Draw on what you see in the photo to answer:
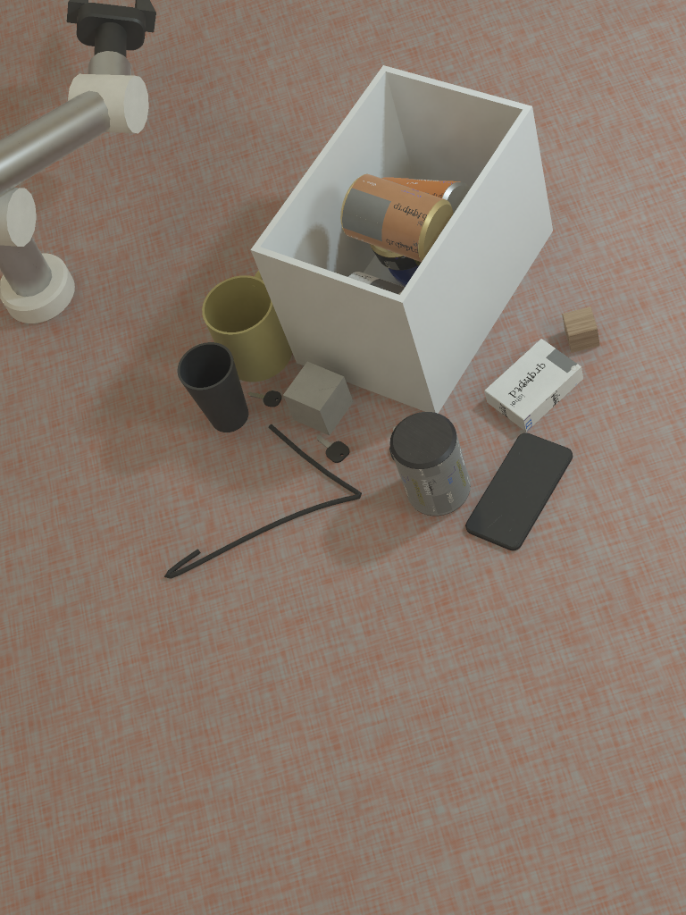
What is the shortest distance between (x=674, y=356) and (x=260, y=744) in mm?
654

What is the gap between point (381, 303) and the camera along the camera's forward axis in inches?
70.09

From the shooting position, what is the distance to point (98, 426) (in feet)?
6.676

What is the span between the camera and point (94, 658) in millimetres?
1859

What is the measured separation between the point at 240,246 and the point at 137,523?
42.1cm

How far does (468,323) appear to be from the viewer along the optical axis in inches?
75.66

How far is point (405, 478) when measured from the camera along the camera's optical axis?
1.812 m

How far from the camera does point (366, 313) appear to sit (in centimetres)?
181.7

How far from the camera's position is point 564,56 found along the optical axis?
7.224 ft

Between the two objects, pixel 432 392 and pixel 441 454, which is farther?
pixel 432 392

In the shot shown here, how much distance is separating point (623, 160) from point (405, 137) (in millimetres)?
283

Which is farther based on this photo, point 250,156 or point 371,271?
point 250,156

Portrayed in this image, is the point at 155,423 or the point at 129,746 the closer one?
the point at 129,746

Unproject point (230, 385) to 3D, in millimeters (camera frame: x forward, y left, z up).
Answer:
(1912, 132, 84)

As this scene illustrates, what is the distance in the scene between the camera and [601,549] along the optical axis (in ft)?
5.886

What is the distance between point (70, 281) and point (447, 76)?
580mm

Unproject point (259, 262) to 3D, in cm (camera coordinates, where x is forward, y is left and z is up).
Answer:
(185.4, 9.4, 22.0)
